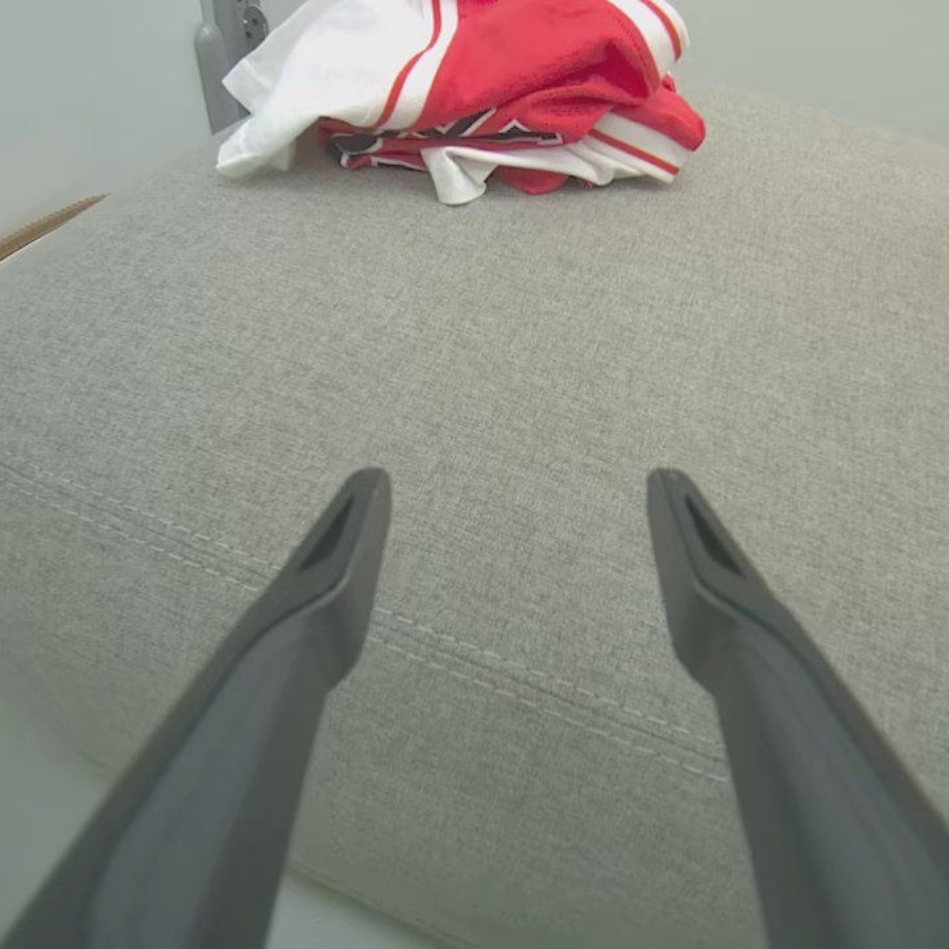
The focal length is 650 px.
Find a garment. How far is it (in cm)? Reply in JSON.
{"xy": [460, 90], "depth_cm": 25.2}
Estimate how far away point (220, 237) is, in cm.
25.3
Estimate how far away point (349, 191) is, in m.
0.279
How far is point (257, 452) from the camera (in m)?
0.199
